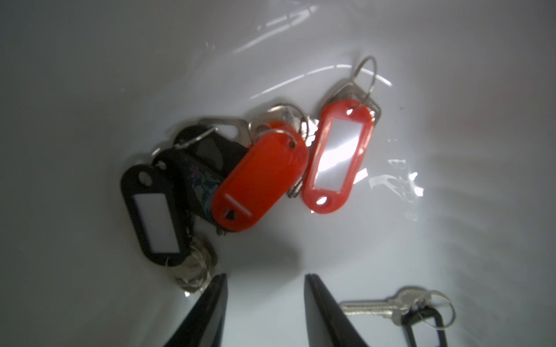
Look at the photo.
- Judge whether the surface at (398, 165) lies more than 60 mm away from the camera.
- yes
- Which one is farther, camera-wise: the surface at (175, 280) or the surface at (316, 330)? Tell me briefly.
- Farther: the surface at (175, 280)
- Estimate the camera's range to the surface at (167, 145). Answer in a sentence.
- It's roughly 88 mm from the lens.
- What's the camera's distance to the surface at (157, 180)? Tell me briefly.
- Estimated at 88 mm.
- Tell me how far into the scene the surface at (155, 144) sits, measured from the camera. Tell me briefly.
- Estimated at 88 mm.
- Camera-to-surface at (274, 79) range? Tell me briefly.
- Close to 78 mm.
